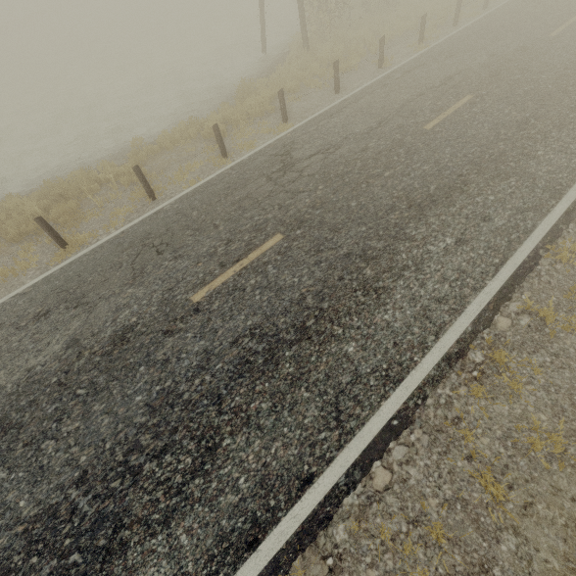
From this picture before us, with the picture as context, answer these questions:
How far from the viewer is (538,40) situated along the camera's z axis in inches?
416

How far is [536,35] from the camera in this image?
10868 millimetres

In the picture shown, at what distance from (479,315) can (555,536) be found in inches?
104

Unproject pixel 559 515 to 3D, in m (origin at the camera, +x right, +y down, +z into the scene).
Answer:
(2.90, 2.43, 3.43)

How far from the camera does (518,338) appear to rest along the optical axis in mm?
4674

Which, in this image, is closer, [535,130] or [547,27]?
[535,130]

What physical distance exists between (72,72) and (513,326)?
1258 inches

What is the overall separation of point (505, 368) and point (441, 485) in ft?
5.98

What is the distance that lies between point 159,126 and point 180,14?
32.2 metres

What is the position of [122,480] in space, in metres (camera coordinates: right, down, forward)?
(-2.14, 2.50, 4.12)

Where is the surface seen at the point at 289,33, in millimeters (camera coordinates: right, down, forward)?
(89, -15592, 18827)

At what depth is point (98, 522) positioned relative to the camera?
12.7 ft

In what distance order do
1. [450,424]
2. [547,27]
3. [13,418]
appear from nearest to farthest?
[450,424] < [13,418] < [547,27]

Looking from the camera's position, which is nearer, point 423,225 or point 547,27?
point 423,225

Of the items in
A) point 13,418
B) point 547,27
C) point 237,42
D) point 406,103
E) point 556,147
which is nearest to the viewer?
point 13,418

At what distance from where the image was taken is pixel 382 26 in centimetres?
1511

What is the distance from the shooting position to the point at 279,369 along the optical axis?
15.5 ft

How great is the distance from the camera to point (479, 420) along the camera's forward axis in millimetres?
4048

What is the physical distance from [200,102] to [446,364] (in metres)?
14.8

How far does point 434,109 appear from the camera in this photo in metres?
8.80

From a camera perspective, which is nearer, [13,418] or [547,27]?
[13,418]

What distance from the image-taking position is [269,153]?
8976 millimetres

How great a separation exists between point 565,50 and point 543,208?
8092 mm
